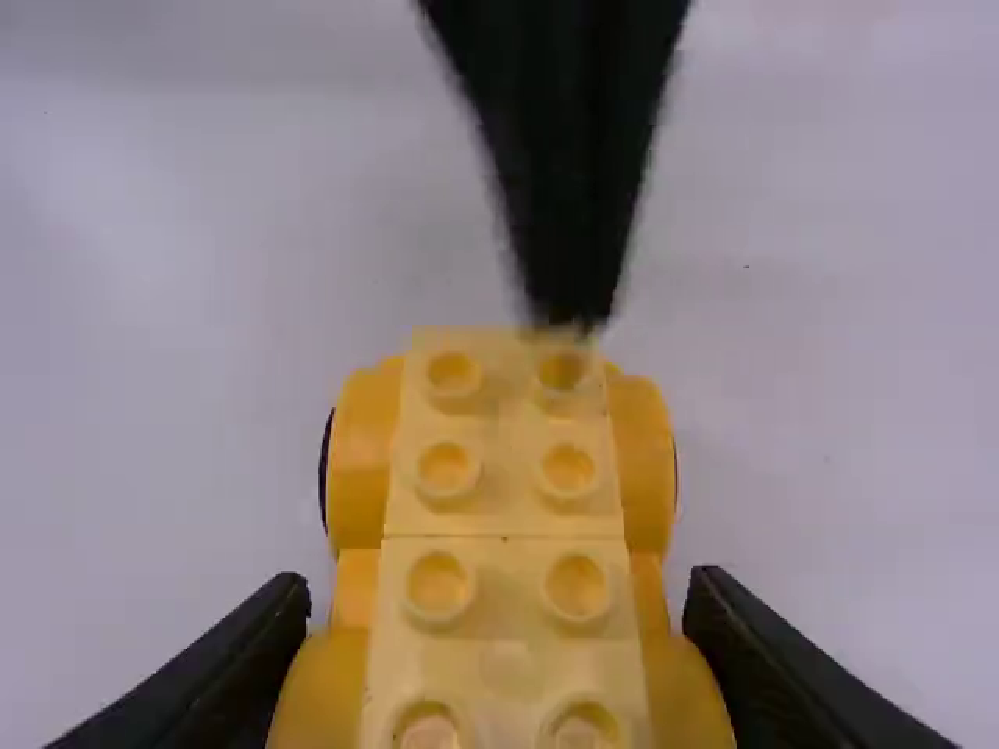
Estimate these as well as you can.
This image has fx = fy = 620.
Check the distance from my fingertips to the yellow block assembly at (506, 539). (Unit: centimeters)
2.4 cm
